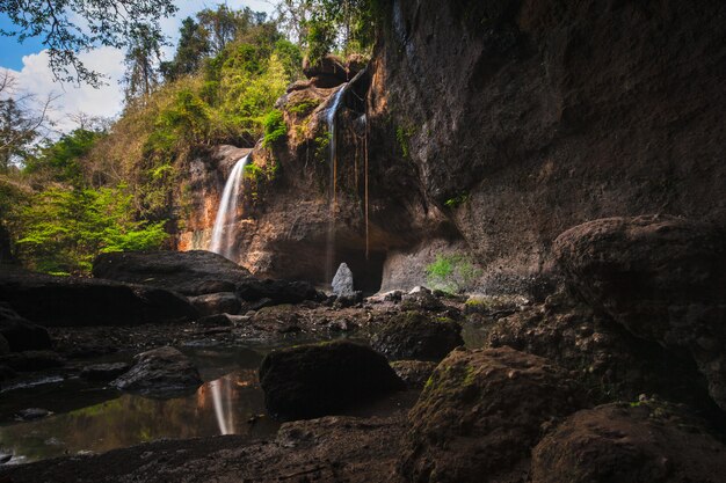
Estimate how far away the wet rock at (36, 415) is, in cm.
356.6
